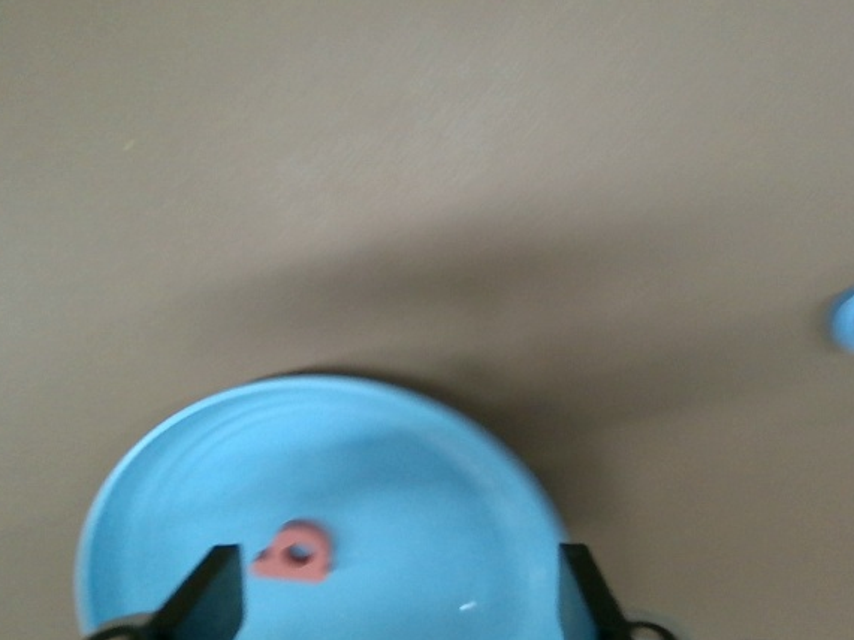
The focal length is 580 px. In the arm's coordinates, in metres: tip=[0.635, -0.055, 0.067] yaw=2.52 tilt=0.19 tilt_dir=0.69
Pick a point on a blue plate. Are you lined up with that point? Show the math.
Blue plate: at (404, 455)
Where the gripper would land: (419, 457)
Offset right in the picture ≈ -0.005 m
Offset up in the picture ≈ 0.000 m
Picture right, in the arm's axes = (cos(yaw), sin(yaw)) = (cos(2.52), sin(2.52)) = (-0.813, 0.582)
Picture up, in the arm's axes = (-sin(yaw), cos(yaw)) = (-0.582, -0.813)
Move = offset right × picture right + offset up × picture up = -0.005 × (-0.813, 0.582) + 0.000 × (-0.582, -0.813) = (0.004, -0.003) m
Target = tip + move = (0.635, -0.055) + (0.004, -0.003) = (0.639, -0.058) m
Distance to move = √(0.004² + (-0.003)²) = 0.005 m
Lined up (within 0.02 m)? 0.005 < 0.02, so yes
